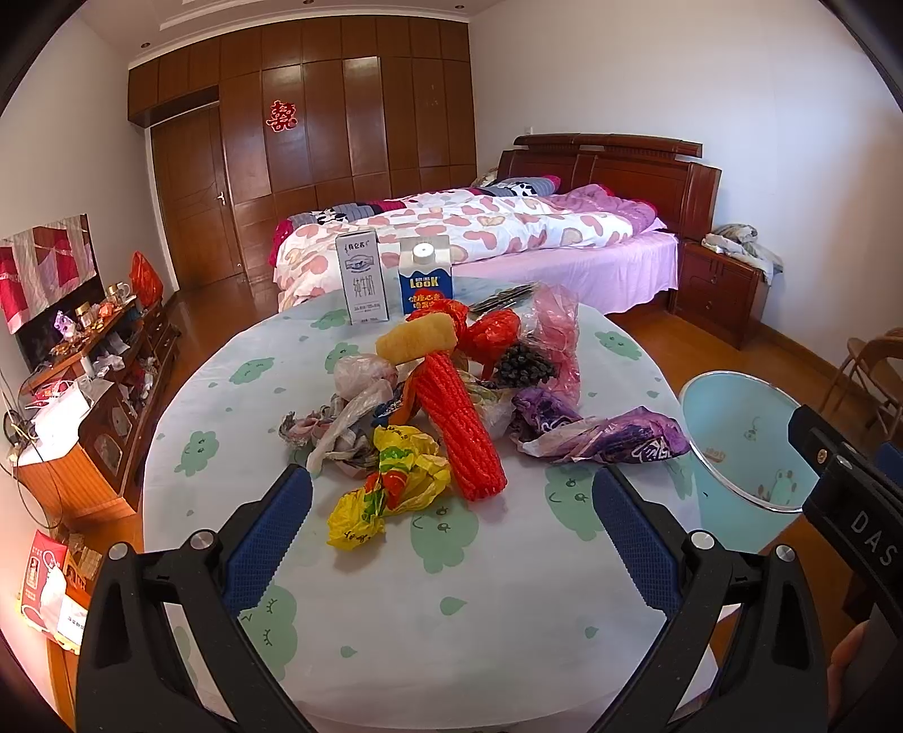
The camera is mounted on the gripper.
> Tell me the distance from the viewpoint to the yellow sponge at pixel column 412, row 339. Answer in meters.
0.260
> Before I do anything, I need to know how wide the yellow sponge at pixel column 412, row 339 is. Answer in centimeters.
2.9
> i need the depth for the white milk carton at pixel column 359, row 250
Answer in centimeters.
42.6
